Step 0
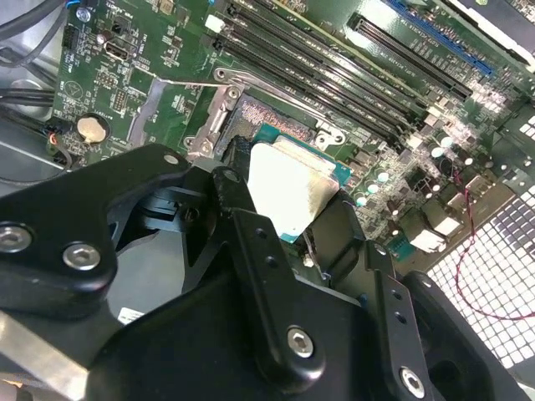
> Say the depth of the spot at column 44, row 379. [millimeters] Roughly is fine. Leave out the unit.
52
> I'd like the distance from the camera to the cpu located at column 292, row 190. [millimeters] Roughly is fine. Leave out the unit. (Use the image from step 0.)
146
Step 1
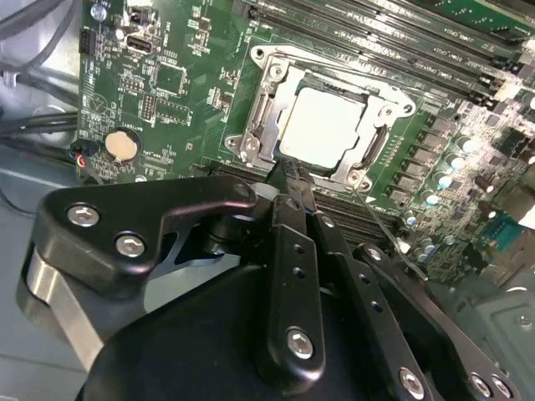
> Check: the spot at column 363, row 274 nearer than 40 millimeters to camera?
No
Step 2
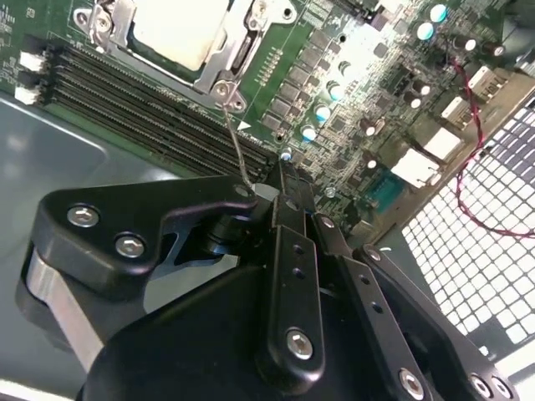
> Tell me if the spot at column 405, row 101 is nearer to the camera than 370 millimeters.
Yes
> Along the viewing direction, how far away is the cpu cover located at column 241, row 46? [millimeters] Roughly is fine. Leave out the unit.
176
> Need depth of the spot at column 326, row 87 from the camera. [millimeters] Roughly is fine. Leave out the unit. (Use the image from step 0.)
218
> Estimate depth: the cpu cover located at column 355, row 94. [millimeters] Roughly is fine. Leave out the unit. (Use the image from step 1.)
191
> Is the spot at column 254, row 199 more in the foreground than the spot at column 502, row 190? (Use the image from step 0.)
Yes
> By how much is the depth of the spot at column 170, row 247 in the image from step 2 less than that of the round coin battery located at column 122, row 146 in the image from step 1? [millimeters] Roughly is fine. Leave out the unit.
116
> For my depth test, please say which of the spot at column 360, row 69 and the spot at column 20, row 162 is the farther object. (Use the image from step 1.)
spot at column 20, row 162
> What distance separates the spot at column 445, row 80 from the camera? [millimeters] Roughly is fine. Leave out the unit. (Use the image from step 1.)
188
